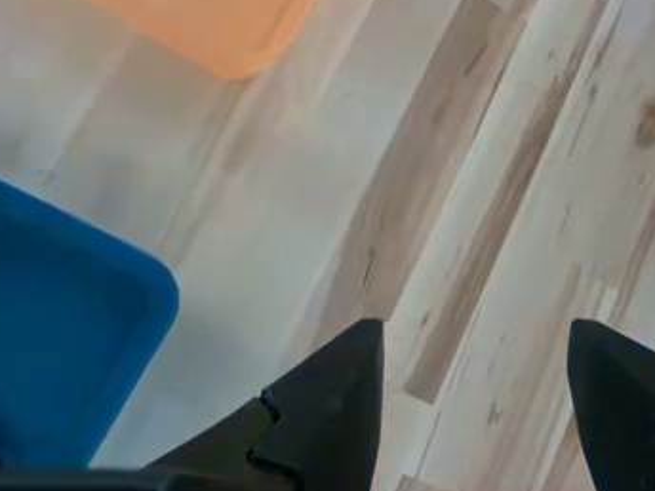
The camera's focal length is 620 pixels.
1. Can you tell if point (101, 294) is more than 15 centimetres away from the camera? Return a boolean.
true
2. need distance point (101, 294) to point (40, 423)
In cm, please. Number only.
6.2
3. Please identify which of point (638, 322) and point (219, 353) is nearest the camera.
point (219, 353)
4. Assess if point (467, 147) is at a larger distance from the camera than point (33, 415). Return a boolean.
true
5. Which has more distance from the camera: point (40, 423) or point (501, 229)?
point (501, 229)
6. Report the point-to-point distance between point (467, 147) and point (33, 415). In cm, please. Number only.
25.6
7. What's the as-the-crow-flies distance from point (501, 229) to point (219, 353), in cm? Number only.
17.2
